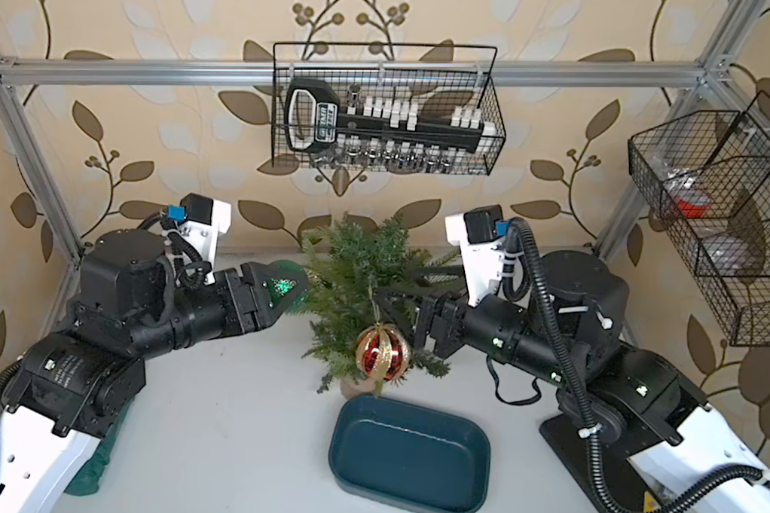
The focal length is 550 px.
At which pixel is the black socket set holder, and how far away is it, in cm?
(389, 131), 85.2 cm
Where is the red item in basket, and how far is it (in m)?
(688, 211), 0.836 m
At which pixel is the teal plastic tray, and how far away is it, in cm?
(410, 456), 92.8 cm
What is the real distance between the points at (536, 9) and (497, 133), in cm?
22.1
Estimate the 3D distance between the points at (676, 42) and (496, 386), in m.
0.747
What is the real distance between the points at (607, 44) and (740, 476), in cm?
76.8
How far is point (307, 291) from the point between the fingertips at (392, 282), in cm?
10.3
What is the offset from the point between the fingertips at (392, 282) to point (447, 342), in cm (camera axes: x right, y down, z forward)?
4.1, 6.2, -8.0
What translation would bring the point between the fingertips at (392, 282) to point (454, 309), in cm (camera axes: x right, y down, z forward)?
4.2, 3.1, -10.1
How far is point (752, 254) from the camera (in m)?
0.815
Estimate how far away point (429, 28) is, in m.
0.890
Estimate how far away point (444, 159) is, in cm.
89.3
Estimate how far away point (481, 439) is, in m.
0.898
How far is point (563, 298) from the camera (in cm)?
44.3
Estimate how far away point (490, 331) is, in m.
0.531
